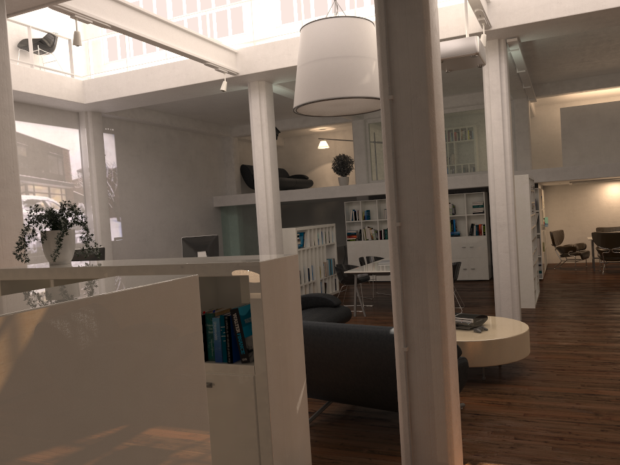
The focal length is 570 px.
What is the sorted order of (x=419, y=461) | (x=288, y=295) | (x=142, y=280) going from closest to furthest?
1. (x=142, y=280)
2. (x=288, y=295)
3. (x=419, y=461)

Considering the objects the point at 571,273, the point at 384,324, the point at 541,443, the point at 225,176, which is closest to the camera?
the point at 541,443

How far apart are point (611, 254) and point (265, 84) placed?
34.9ft

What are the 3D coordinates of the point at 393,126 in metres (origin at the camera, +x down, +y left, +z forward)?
(-0.79, -0.62, 4.27)

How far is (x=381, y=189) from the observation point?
54.5 feet

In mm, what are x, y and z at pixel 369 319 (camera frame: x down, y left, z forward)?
(1747, -1192, 11454)

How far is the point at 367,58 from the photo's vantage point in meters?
7.52

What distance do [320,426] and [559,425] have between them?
7.66 feet

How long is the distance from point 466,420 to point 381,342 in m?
1.52

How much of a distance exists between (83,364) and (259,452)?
5.54 feet

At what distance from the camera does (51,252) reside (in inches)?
175

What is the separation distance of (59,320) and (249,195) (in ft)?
53.9

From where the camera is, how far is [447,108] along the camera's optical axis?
16633 millimetres

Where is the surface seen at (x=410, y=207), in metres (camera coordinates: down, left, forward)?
(-0.18, -0.75, 4.27)

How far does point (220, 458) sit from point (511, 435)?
9.81ft

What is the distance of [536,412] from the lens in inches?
230

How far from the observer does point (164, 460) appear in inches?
102

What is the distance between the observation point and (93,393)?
223 centimetres

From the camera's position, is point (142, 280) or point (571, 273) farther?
point (571, 273)

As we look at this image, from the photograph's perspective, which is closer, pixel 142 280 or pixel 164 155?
pixel 142 280

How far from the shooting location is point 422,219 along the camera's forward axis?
13.9 feet

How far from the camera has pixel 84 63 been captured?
1421 cm

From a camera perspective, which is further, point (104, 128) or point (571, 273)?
point (571, 273)
